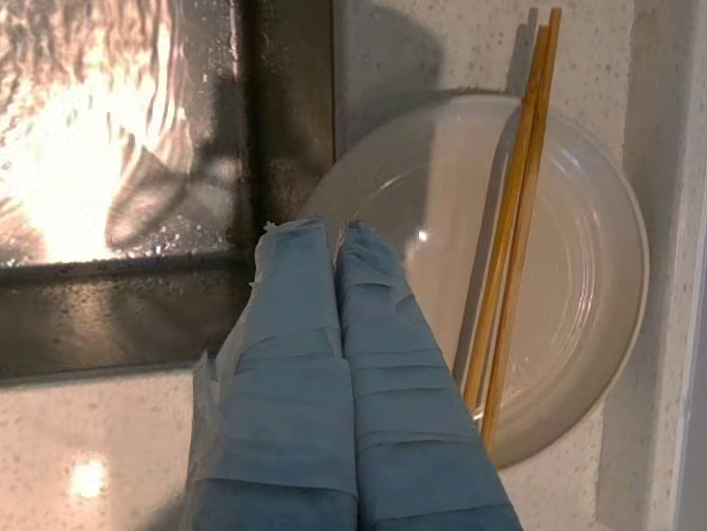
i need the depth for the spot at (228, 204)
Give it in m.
0.505
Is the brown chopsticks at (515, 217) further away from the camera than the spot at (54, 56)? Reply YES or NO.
NO.
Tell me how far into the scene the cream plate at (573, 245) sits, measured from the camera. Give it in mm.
360
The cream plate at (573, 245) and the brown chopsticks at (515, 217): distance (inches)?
1.8
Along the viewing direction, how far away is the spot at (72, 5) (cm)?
46.2
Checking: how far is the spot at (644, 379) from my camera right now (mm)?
396
